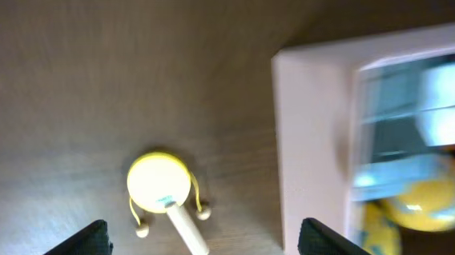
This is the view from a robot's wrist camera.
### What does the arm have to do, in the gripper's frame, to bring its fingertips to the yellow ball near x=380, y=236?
right by 11.9 centimeters; down by 6.4 centimeters; forward by 5.9 centimeters

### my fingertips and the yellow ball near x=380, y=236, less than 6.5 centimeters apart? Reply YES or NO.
NO

